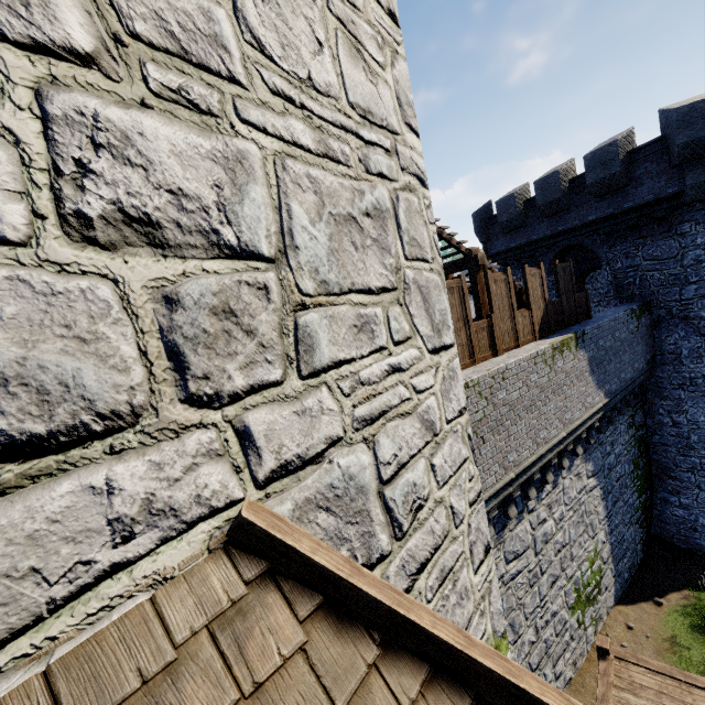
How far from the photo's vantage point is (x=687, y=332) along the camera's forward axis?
13.7 m

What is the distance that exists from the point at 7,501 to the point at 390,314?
211 cm

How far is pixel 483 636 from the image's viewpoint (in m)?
3.21

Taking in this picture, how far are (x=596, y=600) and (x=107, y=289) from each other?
16.0 meters

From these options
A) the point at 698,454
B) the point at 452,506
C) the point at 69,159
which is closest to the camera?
the point at 69,159

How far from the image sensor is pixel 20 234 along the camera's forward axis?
103 centimetres

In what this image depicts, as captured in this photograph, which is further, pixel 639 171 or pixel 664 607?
pixel 639 171

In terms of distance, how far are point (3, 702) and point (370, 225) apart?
101 inches

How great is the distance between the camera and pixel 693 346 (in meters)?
13.6

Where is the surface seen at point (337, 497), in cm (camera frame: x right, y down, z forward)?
(-8, 80, 194)

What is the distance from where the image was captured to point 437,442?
2908 millimetres

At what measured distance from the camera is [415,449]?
2627mm

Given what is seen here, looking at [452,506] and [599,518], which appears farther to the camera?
[599,518]

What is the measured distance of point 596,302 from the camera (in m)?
22.6

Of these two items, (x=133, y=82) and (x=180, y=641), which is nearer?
(x=180, y=641)

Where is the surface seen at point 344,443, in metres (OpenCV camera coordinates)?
(-0.05, 0.52, 2.03)

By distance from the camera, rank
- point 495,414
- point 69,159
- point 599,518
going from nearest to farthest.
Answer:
point 69,159 → point 495,414 → point 599,518

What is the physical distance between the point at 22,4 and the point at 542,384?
33.4 feet

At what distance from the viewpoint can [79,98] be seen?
46.5 inches

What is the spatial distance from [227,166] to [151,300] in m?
0.74

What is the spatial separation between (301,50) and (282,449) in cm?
228

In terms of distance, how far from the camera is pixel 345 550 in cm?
195

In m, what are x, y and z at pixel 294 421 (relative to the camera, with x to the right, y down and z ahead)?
(-0.29, 0.34, 1.76)
